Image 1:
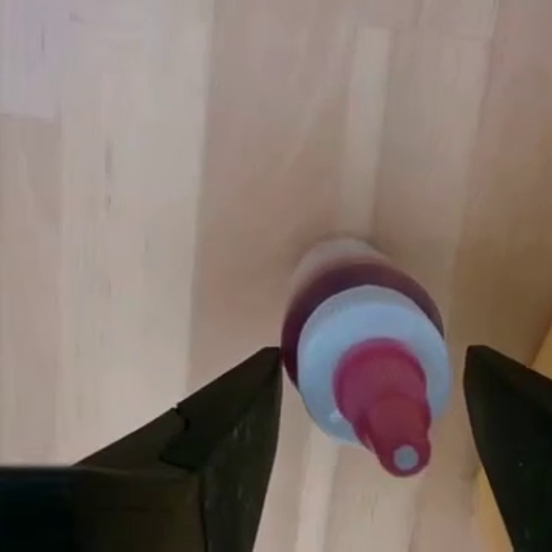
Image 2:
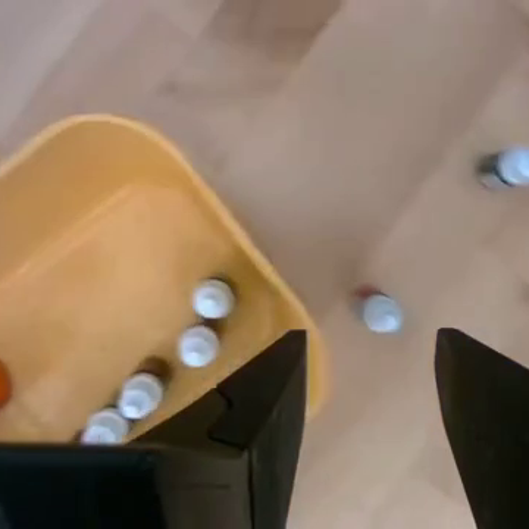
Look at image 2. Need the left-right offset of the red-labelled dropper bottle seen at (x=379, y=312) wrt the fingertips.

The arm's lateral step to align the jaws with the red-labelled dropper bottle seen at (x=379, y=312) is 0.021 meters right.

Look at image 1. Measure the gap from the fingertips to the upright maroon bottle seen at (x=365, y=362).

The straight-line distance between the gripper tips and the upright maroon bottle seen at (x=365, y=362) is 0.034 meters.

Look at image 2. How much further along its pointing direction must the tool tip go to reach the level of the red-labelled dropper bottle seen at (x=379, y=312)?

In the gripper's forward direction, the gap from the tips to the red-labelled dropper bottle seen at (x=379, y=312) measures 0.113 meters.

